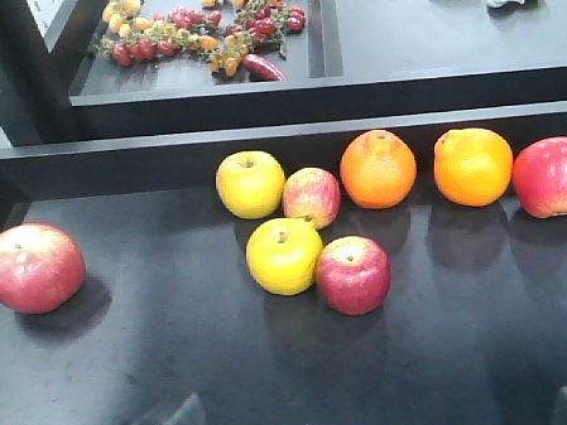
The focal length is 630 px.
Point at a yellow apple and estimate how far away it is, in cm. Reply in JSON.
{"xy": [249, 177], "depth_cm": 70.5}
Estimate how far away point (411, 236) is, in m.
0.726
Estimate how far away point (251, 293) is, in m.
0.671
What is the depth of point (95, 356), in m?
0.620
